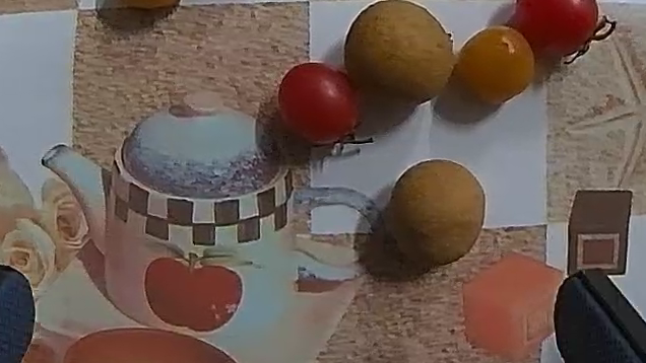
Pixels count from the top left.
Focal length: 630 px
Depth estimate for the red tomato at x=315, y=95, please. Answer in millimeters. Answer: Roughly 137 millimeters from the viewpoint.
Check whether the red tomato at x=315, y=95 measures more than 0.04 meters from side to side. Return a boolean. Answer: False
